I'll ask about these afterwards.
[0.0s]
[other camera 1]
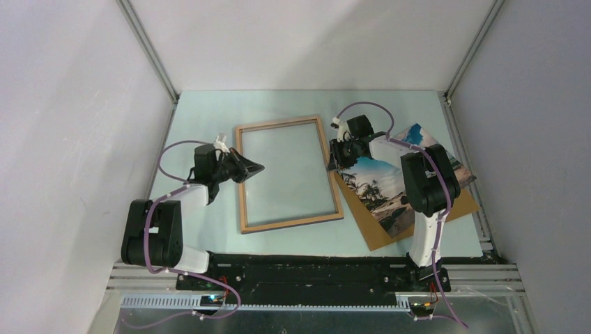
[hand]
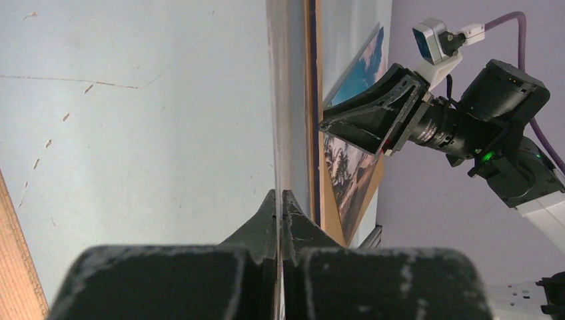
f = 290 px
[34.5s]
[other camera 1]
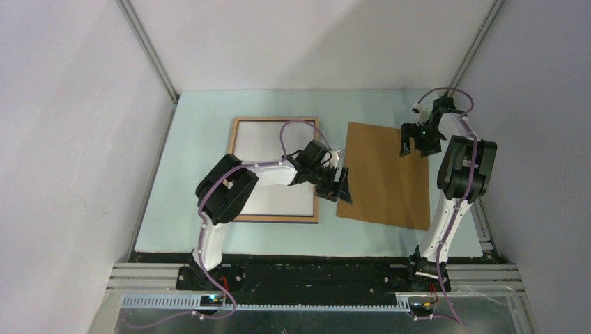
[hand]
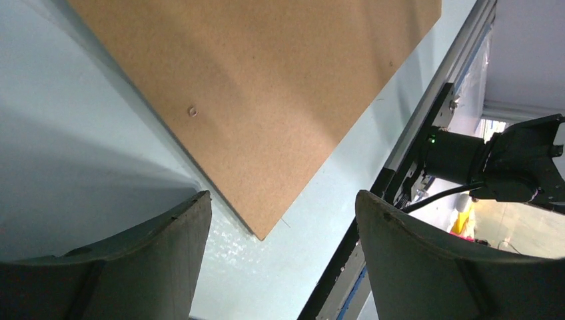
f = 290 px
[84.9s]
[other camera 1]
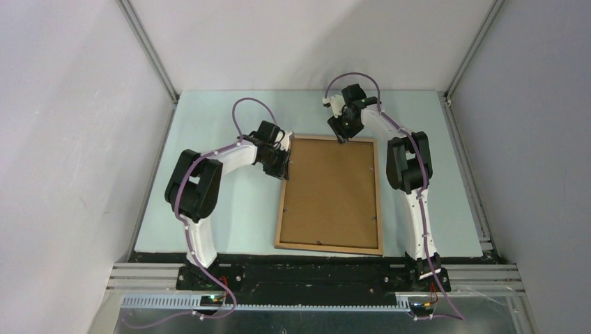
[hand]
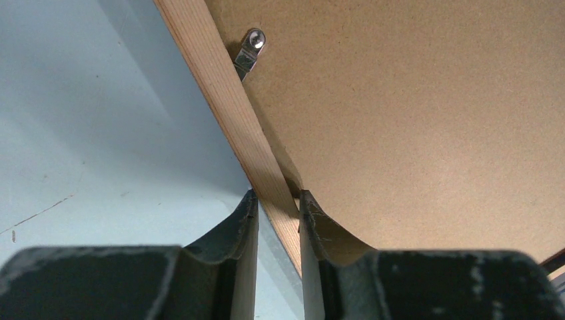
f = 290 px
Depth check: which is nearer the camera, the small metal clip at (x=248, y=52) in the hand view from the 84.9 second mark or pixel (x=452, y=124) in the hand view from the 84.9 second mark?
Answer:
the small metal clip at (x=248, y=52) in the hand view from the 84.9 second mark
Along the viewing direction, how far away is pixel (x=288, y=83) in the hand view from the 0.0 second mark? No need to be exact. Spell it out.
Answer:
thirty-three centimetres
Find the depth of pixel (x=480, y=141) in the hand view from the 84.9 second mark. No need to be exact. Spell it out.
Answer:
eighteen centimetres
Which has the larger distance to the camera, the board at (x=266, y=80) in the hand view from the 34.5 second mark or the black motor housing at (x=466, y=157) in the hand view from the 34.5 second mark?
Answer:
the black motor housing
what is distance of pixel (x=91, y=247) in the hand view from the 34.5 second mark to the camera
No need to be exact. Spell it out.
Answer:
eight centimetres
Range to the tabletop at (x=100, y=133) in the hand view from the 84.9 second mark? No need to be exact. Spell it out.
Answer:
twelve centimetres
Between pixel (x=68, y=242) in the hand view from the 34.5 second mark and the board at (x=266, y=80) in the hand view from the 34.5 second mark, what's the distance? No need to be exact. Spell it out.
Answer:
twelve centimetres
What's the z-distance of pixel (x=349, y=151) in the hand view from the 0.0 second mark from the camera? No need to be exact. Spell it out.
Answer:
fifty-four centimetres
